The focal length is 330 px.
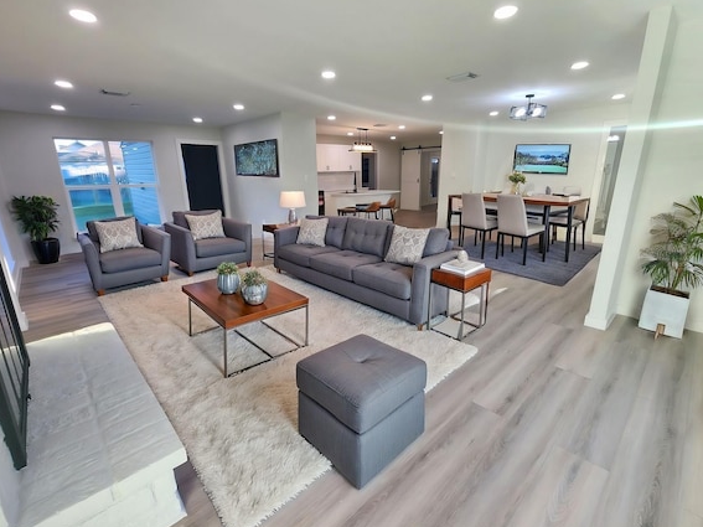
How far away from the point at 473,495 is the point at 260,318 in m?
1.65

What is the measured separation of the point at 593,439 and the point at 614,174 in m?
6.23

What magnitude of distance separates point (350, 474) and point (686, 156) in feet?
11.8

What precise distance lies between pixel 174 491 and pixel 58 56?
12.6 ft

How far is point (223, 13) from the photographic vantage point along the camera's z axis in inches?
92.3

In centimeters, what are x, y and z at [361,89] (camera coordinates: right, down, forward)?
(14, -232, 447)

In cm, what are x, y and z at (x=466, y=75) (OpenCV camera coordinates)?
(133, -217, 383)

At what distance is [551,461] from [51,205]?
7487mm

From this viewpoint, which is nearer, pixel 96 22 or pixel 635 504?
pixel 635 504

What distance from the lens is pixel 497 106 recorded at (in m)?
5.72

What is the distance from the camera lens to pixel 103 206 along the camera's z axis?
265 inches

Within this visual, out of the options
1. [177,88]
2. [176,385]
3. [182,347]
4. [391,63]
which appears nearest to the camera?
[176,385]

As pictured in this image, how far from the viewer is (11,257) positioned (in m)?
4.76

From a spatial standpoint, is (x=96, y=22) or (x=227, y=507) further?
(x=96, y=22)

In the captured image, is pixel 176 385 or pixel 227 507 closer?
pixel 227 507

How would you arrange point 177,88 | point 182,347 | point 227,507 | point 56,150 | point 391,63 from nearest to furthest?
point 227,507 < point 182,347 < point 391,63 < point 177,88 < point 56,150

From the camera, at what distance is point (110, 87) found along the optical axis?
415cm

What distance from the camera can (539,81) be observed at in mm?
4184

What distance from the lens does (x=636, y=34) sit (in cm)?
274

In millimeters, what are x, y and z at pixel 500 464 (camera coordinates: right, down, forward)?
(741, 1000, 1645)

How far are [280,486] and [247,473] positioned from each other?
7.4 inches

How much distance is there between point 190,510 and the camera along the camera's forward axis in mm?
1456

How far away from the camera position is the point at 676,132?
277cm
